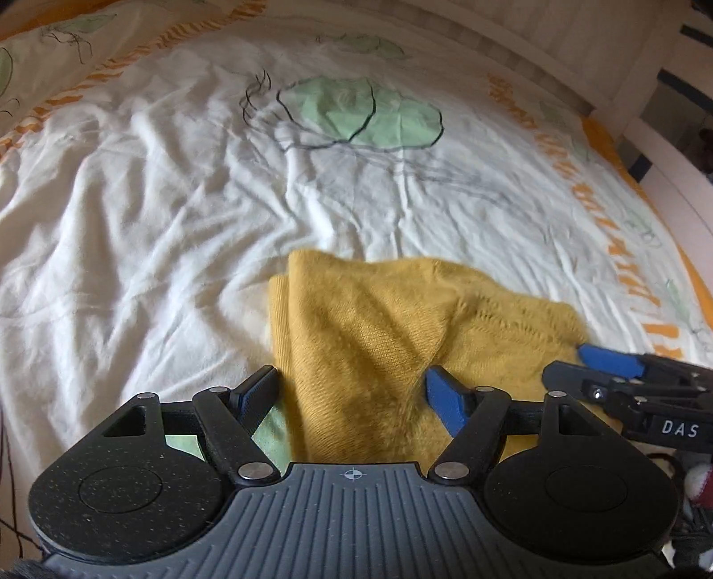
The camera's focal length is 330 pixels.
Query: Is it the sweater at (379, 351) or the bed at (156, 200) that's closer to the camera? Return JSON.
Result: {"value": "sweater"}
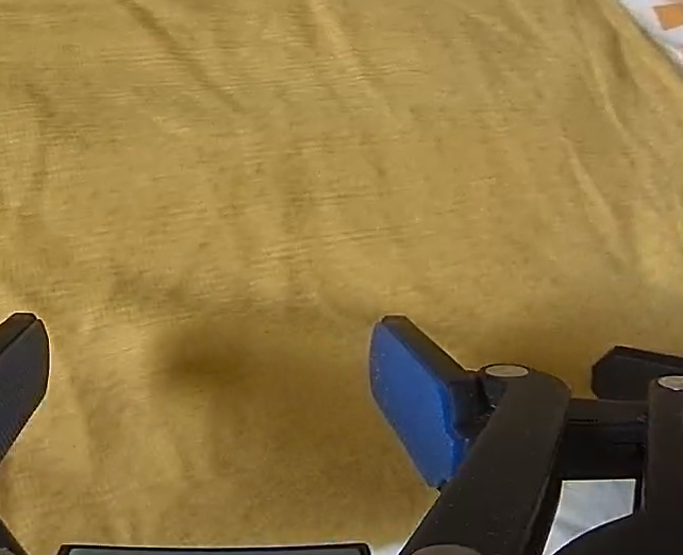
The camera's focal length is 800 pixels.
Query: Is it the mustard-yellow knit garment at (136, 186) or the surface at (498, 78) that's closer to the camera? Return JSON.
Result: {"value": "mustard-yellow knit garment at (136, 186)"}
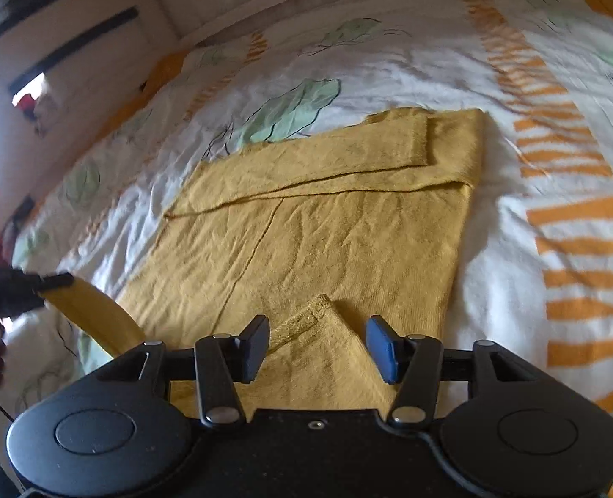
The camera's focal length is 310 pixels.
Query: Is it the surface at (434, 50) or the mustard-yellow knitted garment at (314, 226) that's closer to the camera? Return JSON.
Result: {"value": "mustard-yellow knitted garment at (314, 226)"}
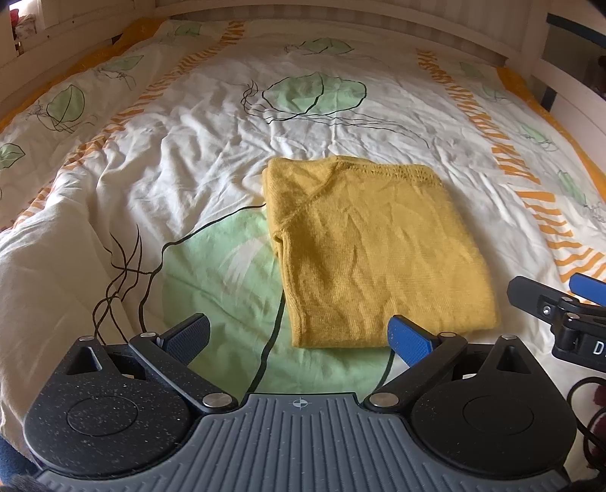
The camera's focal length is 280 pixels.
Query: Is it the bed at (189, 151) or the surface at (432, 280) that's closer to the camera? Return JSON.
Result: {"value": "surface at (432, 280)"}
